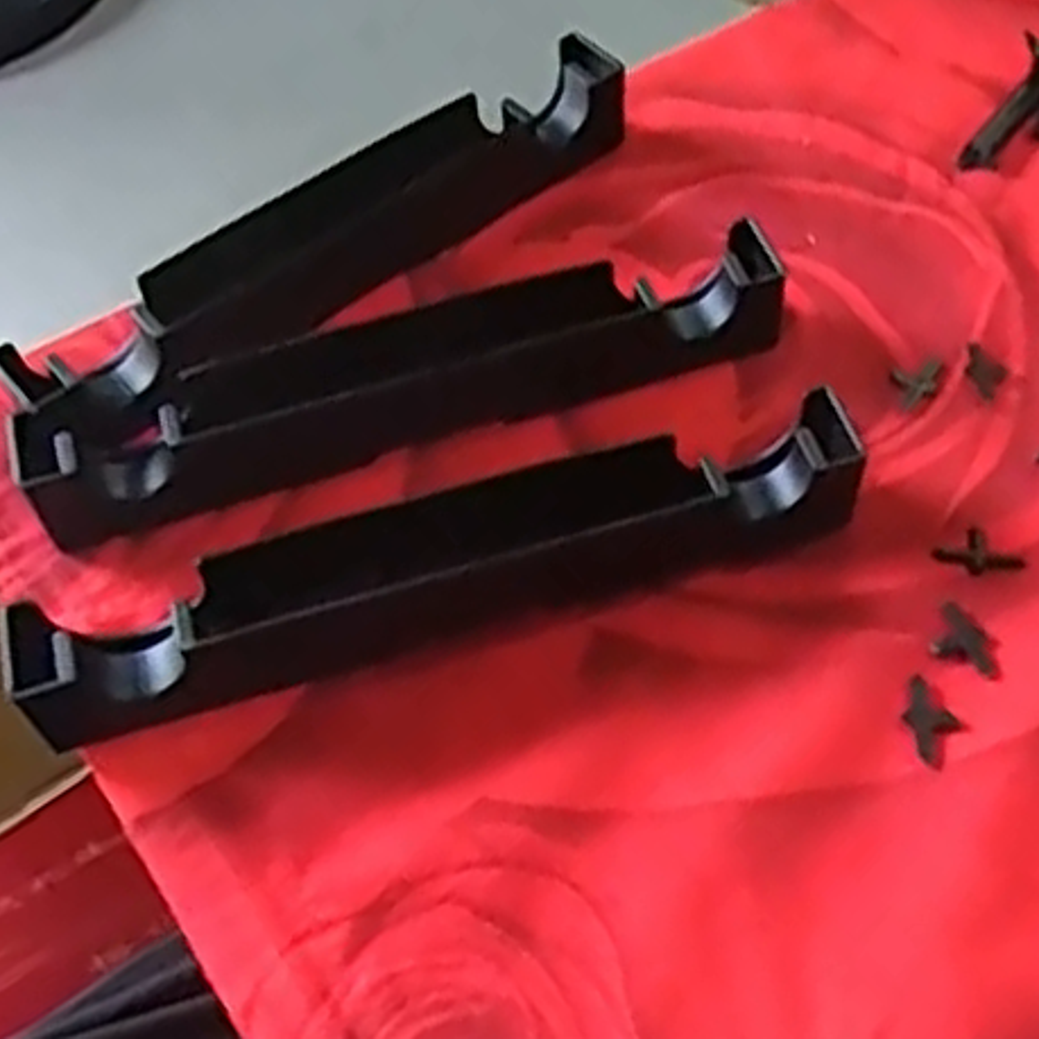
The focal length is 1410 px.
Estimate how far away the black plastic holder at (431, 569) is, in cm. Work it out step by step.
Edges: (7, 685), (866, 457)
Actual span ≈ 21.0 cm
Span in the image = sqrt((866 - 7)^2 + (685 - 457)^2) = 889 px
Distance = focal length * actual span / span in the image = 1410 * 21.0 / 889 = 33.3 cm
